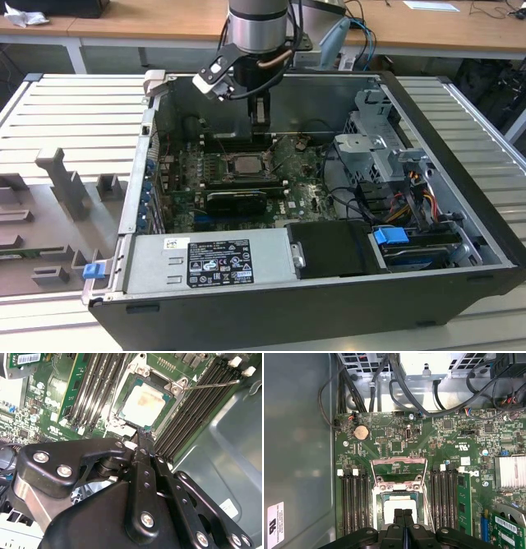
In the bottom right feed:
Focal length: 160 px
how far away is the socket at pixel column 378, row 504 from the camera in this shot Approx. 22.4 centimeters.
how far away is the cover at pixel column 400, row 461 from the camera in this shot Approx. 21.8 centimeters.
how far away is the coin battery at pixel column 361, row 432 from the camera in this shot Approx. 22.6 centimeters.
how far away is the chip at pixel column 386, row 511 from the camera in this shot Approx. 21.8 centimeters.
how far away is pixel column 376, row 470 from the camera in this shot Approx. 22.7 centimeters.
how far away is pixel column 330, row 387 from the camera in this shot Approx. 22.7 centimeters.
